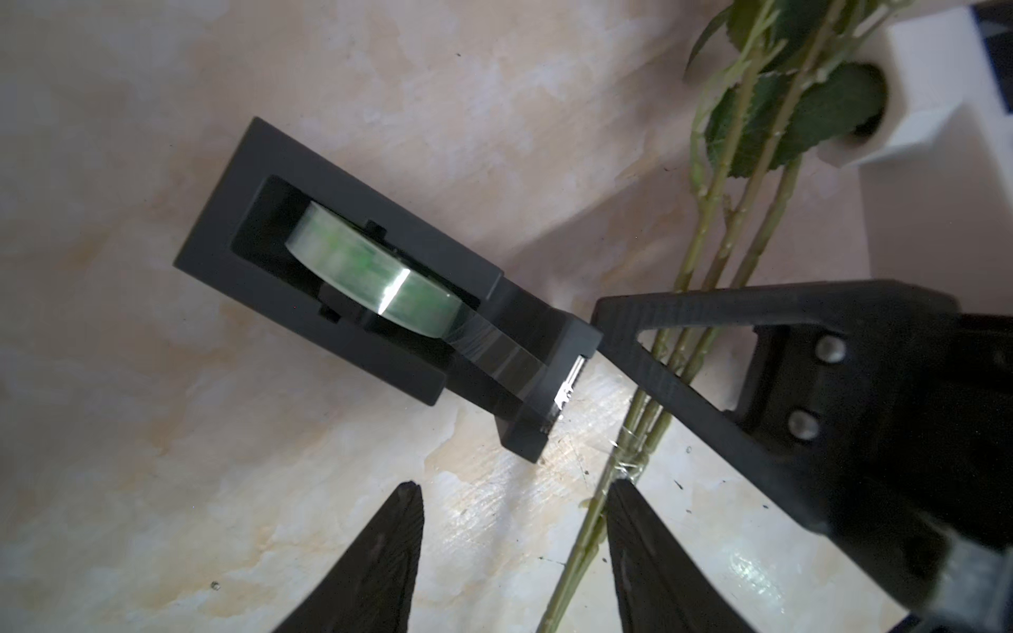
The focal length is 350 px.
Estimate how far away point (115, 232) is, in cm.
13.8
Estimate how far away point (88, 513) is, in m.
0.141
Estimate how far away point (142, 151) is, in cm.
13.8
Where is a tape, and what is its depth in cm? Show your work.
Pixel: (372, 284)
Edges: (297, 225), (534, 384)
Size in pixels = √((534 - 297)² + (384 - 225)²) = 285 px
True size ≈ 7.6 cm
Distance = focal length · true size / size in pixels = 350 · 7.6 / 285 = 9.3 cm
